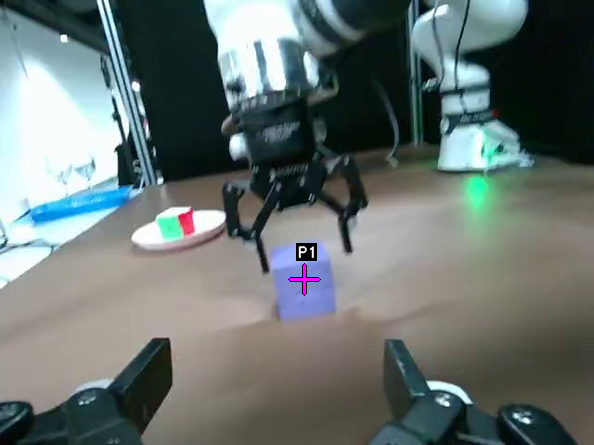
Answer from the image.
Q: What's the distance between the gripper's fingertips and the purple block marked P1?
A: 8.1 in
